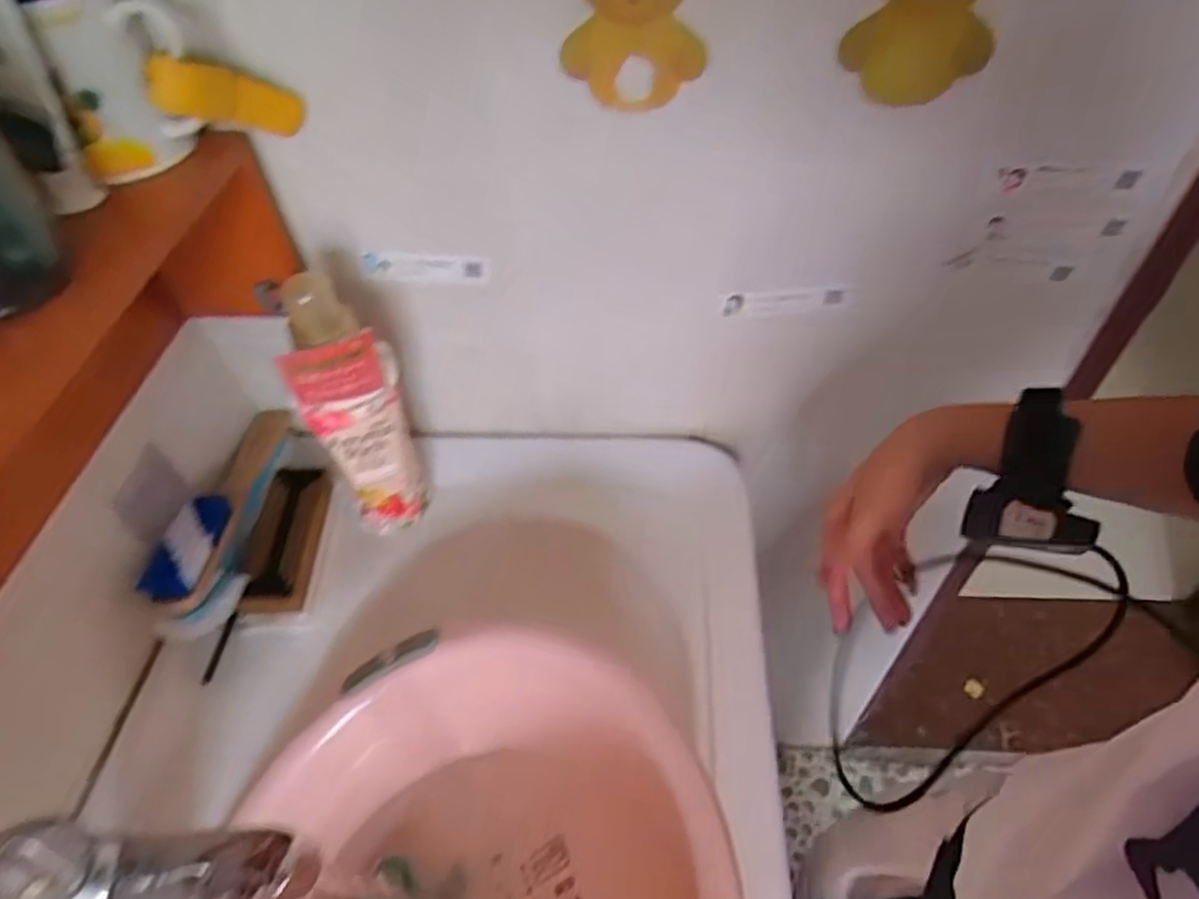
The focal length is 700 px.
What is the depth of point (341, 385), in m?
0.543
